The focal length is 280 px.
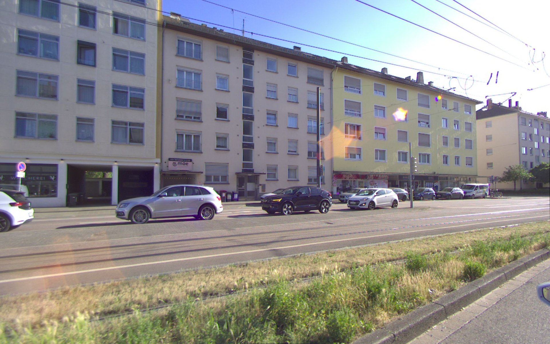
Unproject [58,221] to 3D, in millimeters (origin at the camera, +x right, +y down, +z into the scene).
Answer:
(-8477, 1764, 10927)

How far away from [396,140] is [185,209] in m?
33.7

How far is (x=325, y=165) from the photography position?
3290 cm

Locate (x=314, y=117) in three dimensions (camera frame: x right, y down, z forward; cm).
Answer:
(437, -621, 3247)

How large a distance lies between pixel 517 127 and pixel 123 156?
68802 mm

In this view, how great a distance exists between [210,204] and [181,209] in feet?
4.41

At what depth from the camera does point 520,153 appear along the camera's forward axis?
5641 cm

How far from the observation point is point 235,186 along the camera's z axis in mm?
27463

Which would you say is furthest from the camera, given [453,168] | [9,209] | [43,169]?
[453,168]

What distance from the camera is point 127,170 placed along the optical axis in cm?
3073

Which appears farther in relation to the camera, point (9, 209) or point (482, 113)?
point (482, 113)

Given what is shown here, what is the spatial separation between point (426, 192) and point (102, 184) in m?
46.0

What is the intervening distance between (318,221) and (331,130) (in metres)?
24.1

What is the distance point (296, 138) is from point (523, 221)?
22499 millimetres

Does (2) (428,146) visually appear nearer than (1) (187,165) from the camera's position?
No

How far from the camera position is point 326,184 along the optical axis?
32.9 metres

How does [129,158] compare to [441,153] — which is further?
[441,153]

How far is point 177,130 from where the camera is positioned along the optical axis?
25.3 meters

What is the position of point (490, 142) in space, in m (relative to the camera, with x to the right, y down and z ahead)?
(44.74, -6.43, 59.05)

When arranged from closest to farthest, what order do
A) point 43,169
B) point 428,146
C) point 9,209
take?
point 9,209 → point 43,169 → point 428,146

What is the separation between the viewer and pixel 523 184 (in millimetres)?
56460

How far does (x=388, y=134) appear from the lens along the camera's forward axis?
37997mm

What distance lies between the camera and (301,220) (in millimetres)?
10848
